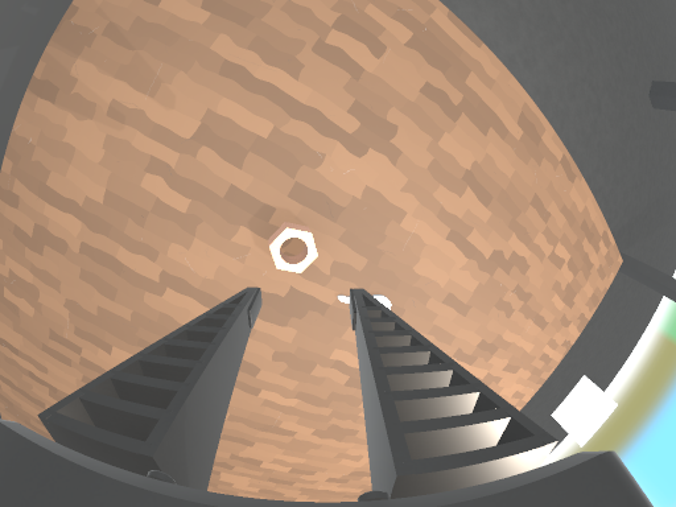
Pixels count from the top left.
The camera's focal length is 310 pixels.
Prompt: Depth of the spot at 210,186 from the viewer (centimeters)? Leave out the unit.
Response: 21.0

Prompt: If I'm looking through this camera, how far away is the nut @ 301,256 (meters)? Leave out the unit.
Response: 0.236

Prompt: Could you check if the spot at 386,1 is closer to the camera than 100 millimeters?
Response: Nope.

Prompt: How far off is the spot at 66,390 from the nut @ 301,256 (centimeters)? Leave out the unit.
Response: 31.7

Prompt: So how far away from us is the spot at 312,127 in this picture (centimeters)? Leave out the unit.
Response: 21.3

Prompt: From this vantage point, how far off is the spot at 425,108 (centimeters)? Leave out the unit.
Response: 22.6

